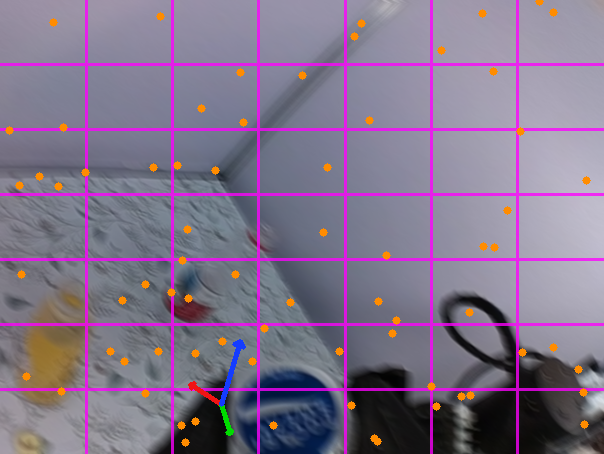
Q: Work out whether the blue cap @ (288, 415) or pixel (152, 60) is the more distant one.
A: pixel (152, 60)
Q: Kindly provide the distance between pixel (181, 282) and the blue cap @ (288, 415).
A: roughly 15.7 in
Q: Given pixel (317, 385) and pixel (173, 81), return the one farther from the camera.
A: pixel (173, 81)
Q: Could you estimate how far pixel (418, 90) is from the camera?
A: roughly 25.1 in
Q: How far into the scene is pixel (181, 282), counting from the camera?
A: roughly 17.3 in
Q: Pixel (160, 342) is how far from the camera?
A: roughly 17.6 in
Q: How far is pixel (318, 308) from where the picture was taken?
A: roughly 31.1 in
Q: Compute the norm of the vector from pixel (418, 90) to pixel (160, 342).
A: roughly 25.9 in
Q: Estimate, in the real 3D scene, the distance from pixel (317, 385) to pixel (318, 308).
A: roughly 28.6 in
